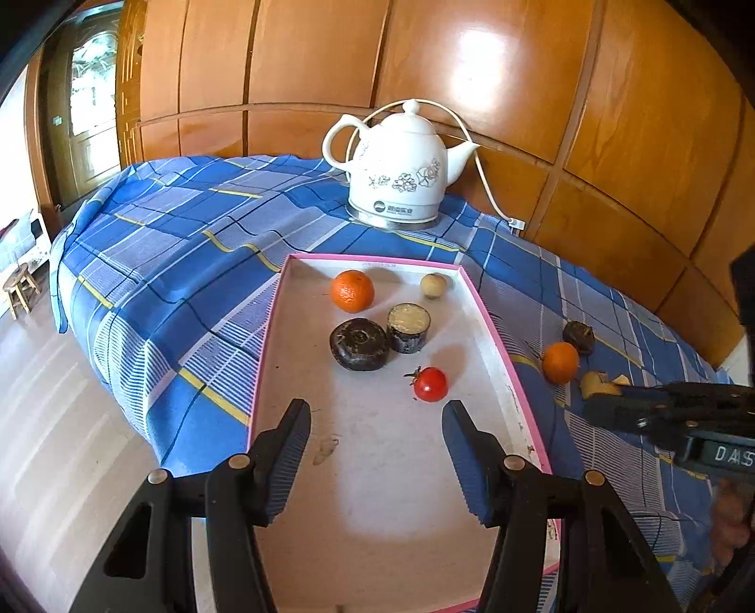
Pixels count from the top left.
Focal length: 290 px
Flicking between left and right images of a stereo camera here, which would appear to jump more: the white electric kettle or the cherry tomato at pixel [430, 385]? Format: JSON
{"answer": "the cherry tomato"}

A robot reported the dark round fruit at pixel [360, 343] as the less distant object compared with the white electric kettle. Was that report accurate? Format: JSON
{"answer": "yes"}

